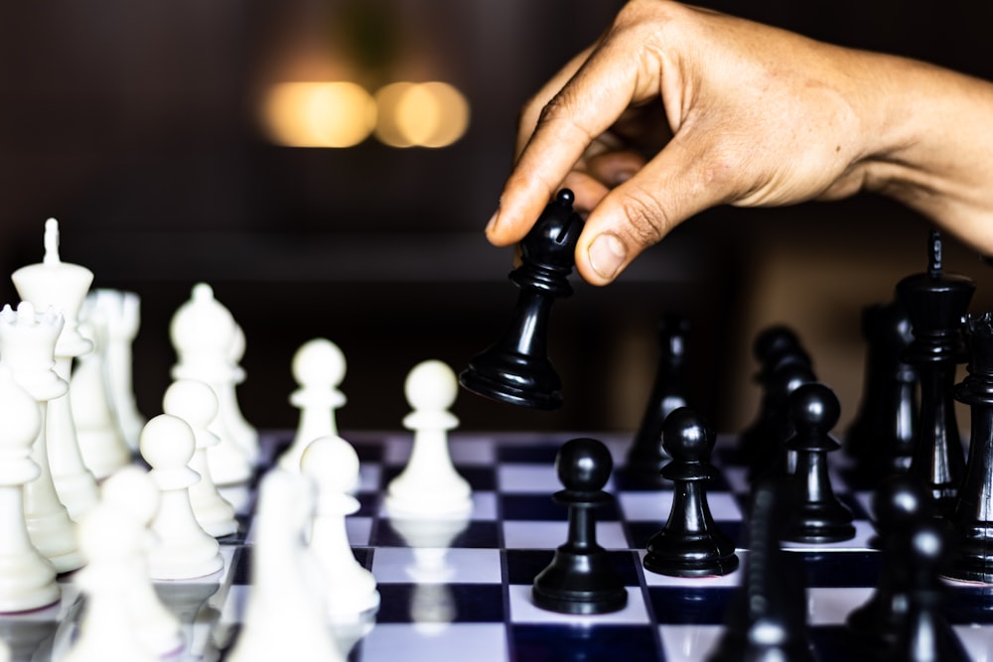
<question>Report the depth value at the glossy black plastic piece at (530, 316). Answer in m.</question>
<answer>0.594 m</answer>
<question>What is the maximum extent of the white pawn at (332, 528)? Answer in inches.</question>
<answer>2.0 in</answer>
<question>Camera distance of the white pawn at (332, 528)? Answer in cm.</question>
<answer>52.8 cm</answer>
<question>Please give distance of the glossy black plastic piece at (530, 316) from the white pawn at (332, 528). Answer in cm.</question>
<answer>10.5 cm</answer>
